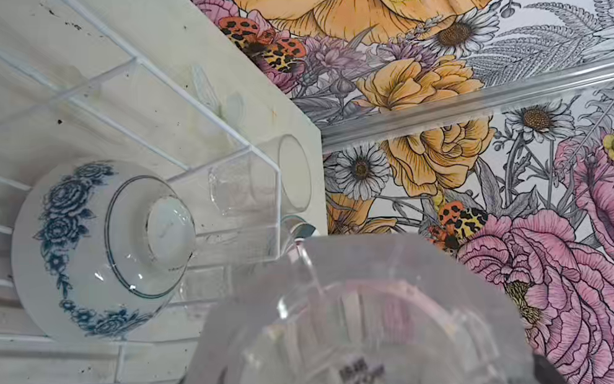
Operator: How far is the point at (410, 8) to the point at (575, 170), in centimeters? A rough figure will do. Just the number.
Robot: 43
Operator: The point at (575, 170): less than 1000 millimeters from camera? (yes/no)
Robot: Yes
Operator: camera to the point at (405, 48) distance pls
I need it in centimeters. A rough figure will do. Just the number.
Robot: 64
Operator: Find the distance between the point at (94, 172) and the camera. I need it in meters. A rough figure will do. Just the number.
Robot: 0.29
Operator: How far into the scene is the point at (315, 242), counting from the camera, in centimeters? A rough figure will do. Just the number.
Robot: 9
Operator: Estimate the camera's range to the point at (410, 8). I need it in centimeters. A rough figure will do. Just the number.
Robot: 55
